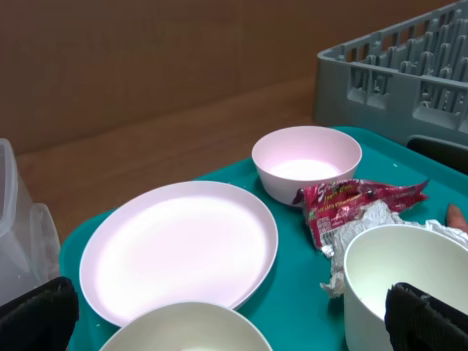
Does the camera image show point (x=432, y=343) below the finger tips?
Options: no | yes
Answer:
yes
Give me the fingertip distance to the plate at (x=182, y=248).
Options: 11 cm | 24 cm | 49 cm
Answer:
24 cm
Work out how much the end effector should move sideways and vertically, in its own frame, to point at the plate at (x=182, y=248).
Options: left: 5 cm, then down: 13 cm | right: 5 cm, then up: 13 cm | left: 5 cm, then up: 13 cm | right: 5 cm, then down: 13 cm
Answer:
left: 5 cm, then down: 13 cm
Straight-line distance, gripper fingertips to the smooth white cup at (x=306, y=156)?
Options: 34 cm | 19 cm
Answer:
34 cm
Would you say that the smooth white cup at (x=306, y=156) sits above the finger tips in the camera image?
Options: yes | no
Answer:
yes
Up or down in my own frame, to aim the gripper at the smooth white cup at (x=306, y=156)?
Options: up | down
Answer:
down
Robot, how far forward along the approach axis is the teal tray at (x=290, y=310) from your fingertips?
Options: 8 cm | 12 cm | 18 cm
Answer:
12 cm
